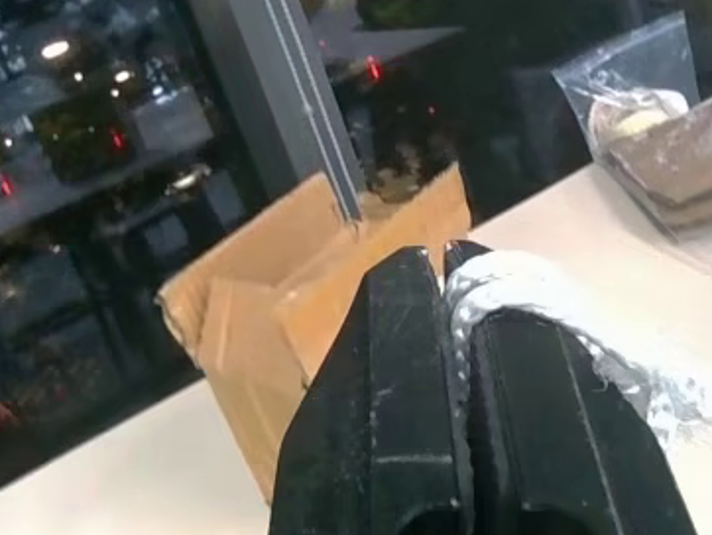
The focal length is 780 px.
ok so the spot at (530, 467) and the spot at (614, 122), which one is further away from the camera in this shot
Reply in plain English. Answer: Comparing the spot at (614, 122) and the spot at (530, 467), the more distant object is the spot at (614, 122).
Compared with the spot at (303, 307), is the spot at (628, 417) farther from the camera? (Y/N) Answer: N
please estimate depth for the spot at (534, 414)
Measure in inches. Reply in plain English. Answer: The distance from the camera to the spot at (534, 414) is 2.7 in.
What distance separates the spot at (427, 229) from the camera? Measure in inches. Reply in plain English. Answer: The depth of the spot at (427, 229) is 16.1 in.
Give me the range from the camera to the spot at (176, 311). Measure in inches. Reply in plain English. Answer: The spot at (176, 311) lies at roughly 15.2 in from the camera.
I need the actual distance from the spot at (534, 414) to the spot at (427, 229), not the on-screen one. Measure in inches. Reply in plain English. Answer: The segment joining the spot at (534, 414) and the spot at (427, 229) has a length of 13.6 in.
